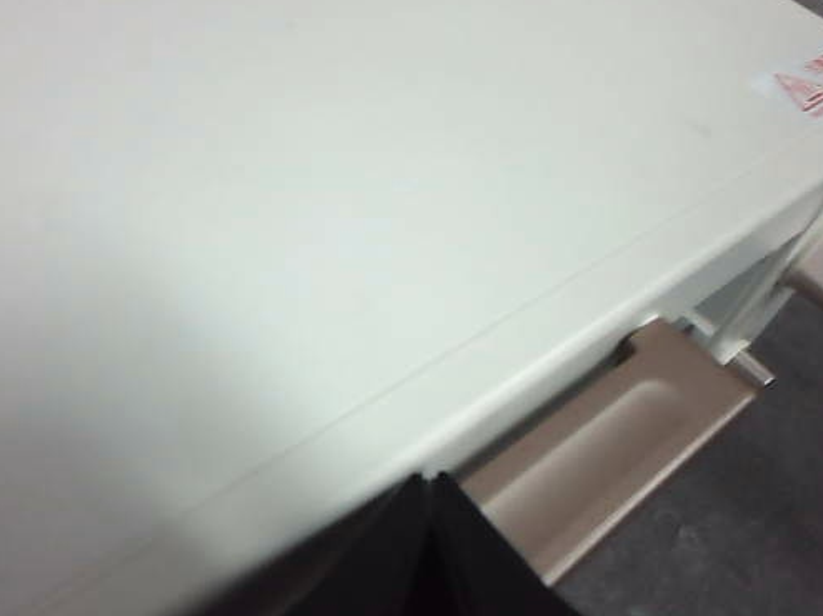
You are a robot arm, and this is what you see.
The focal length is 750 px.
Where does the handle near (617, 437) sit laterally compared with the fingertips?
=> 35 millimetres to the right
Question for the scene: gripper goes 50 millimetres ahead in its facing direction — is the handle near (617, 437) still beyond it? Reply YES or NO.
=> NO
